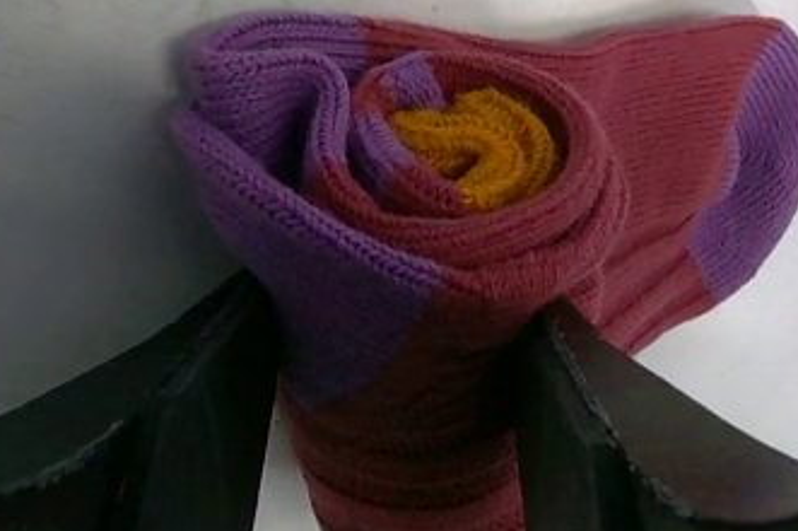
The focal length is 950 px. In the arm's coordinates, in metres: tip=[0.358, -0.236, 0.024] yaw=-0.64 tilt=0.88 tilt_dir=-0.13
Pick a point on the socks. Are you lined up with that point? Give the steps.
Socks: at (456, 220)
Spot straight below the gripper: (390, 287)
Offset right in the image ≈ -0.004 m
Offset up in the image ≈ 0.021 m
Image right, in the arm's axes = (cos(yaw), sin(yaw)) = (cos(-0.64), sin(-0.64)) = (0.802, -0.597)
Image up, in the arm's axes = (-sin(yaw), cos(yaw)) = (0.597, 0.802)
Move = offset right × image right + offset up × image up = -0.004 × (0.802, -0.597) + 0.021 × (0.597, 0.802) = (0.009, 0.019) m
Goal = tip + move = (0.358, -0.236) + (0.009, 0.019) = (0.367, -0.217) m
Distance to move = √(0.009² + 0.019²) = 0.021 m
Lined up (within 0.02 m)? 0.021 ≥ 0.02, so no
